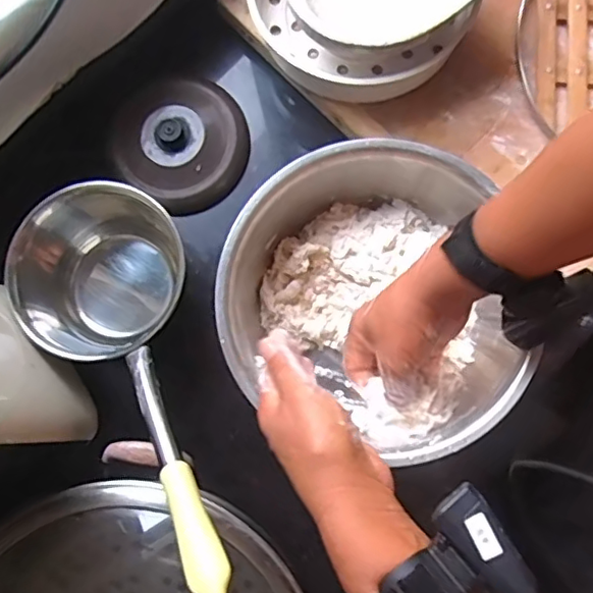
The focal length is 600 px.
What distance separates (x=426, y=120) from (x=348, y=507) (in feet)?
1.270

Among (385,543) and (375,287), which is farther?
(375,287)

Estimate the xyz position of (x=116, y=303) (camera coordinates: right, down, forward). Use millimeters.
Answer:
(-183, 7, 608)

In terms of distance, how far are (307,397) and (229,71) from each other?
403 mm

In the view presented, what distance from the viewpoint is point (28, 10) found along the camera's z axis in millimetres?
491

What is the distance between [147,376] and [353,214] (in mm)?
247

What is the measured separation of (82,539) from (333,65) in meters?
0.523

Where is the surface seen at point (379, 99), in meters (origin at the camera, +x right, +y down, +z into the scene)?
(0.082, -0.195, 0.590)

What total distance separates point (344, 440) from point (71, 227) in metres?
0.304

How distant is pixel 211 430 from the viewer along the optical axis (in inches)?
24.88

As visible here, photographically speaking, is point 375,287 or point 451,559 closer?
point 451,559

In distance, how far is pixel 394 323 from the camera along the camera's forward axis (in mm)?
459

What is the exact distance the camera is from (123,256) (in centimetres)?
61.9

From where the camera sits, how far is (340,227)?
57.2 centimetres

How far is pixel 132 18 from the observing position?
24.10 inches

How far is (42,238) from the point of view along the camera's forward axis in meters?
0.519

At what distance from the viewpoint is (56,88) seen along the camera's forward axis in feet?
1.922

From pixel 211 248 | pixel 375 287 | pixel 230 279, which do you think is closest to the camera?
pixel 230 279

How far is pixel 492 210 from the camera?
38.2cm

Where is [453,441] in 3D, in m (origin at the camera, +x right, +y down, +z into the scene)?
(0.125, 0.115, 0.474)

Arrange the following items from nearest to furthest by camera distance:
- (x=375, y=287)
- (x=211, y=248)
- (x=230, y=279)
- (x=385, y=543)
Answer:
1. (x=385, y=543)
2. (x=230, y=279)
3. (x=375, y=287)
4. (x=211, y=248)

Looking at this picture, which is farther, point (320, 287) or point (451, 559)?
point (320, 287)

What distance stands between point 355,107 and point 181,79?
0.632ft
